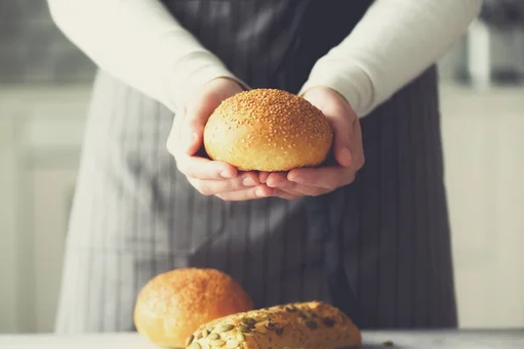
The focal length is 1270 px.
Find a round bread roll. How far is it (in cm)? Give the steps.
Position in the image: (268, 132)
Edge pixels: (204, 129), (332, 134)
Size in the image = √((332 - 204)² + (134 - 129)²) = 128 px
Actual size ≈ 11.0 cm
Distance from the camera = focal length × actual size / size in the image = 1270 × 11.0 / 128 = 109.1 cm
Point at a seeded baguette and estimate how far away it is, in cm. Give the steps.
Position in the image: (273, 336)
Edge pixels: (187, 346), (355, 325)
Size in the image = √((355 - 187)² + (346 - 325)²) = 169 px
Actual size ≈ 14.6 cm
Distance from the camera = focal length × actual size / size in the image = 1270 × 14.6 / 169 = 109.7 cm
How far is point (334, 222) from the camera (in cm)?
132.2
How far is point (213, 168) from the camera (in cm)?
109.6
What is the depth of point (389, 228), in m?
1.348
